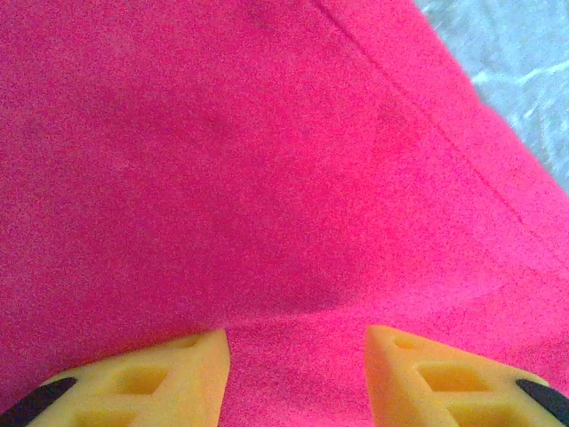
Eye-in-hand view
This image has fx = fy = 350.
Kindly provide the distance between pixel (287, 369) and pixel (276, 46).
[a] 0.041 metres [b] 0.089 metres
[b]

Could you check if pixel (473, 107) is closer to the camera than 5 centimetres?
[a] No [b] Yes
[a]

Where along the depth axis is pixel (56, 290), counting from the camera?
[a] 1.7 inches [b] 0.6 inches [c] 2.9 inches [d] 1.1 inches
[c]

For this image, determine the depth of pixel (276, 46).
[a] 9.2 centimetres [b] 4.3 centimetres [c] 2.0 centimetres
[a]

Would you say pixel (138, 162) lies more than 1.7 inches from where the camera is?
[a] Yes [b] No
[a]

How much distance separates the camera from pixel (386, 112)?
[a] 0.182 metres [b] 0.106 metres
[b]

